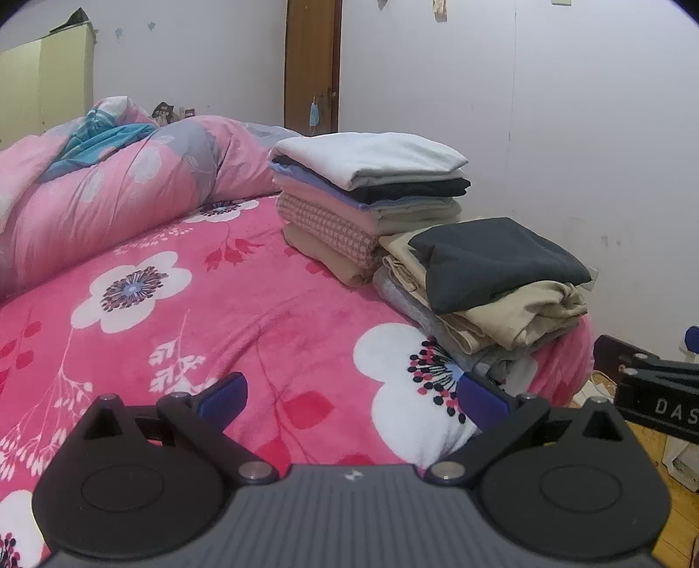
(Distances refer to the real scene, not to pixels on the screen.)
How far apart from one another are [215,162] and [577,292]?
34.73 inches

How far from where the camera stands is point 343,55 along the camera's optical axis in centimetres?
160.9

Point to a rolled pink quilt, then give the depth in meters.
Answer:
(122,184), 0.592 meters

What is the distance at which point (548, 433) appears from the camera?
0.08 metres

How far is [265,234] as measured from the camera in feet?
2.27

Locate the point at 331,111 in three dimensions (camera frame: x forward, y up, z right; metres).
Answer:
(1.867, 1.214, -0.131)

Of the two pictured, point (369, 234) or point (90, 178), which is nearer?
point (369, 234)

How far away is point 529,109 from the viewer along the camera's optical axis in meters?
0.94

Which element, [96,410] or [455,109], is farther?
[455,109]

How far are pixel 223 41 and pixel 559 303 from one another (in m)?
2.77

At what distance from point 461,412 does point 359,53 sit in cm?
195.9

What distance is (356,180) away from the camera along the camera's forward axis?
376mm

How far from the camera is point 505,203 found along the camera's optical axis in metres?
1.22

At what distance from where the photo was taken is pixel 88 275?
1.709 ft

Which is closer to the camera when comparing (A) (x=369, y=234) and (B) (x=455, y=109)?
(A) (x=369, y=234)

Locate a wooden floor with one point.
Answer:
(673, 490)

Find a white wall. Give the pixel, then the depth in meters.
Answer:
[568, 131], 0.858 meters

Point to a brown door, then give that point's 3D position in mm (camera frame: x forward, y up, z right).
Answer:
(311, 66), at (1839, 1621, -281)

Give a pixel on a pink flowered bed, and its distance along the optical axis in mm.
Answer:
(245, 315), 437 mm

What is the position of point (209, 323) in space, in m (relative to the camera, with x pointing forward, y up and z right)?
(0.419, -0.035, -0.198)

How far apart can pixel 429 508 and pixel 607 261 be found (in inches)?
51.08

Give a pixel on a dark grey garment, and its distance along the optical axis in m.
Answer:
[498,262], 0.333 m

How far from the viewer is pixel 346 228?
47.4 centimetres
